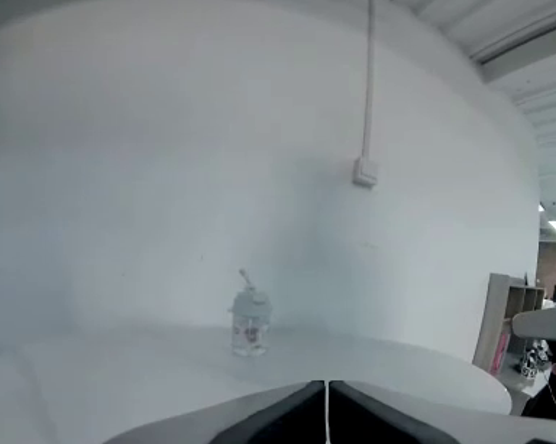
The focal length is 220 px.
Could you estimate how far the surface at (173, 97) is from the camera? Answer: 26.6 in
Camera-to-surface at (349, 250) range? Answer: 28.5 in
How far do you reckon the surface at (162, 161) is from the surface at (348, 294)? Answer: 28.9 in
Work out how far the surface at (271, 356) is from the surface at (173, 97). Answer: 32.1 in
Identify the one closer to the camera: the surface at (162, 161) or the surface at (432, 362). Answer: The surface at (432, 362)
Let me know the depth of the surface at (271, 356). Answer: 17.7 in
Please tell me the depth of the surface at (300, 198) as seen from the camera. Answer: 28.1 in
